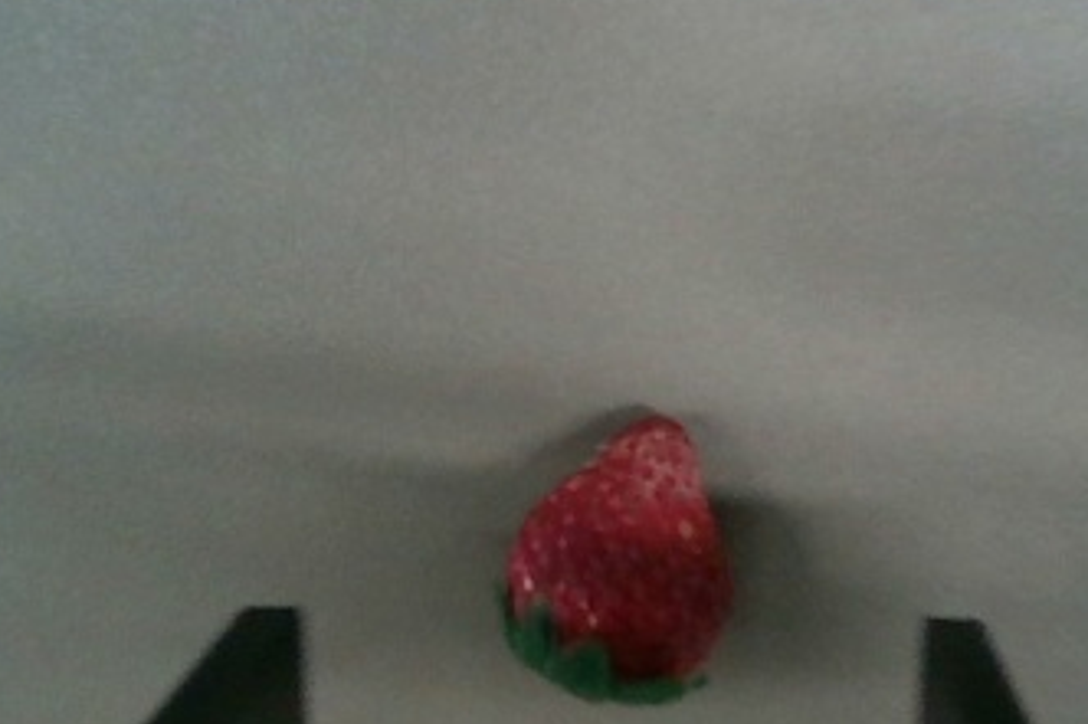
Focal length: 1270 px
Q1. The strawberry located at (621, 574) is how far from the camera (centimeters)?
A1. 17 cm

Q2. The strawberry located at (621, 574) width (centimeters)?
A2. 3 cm

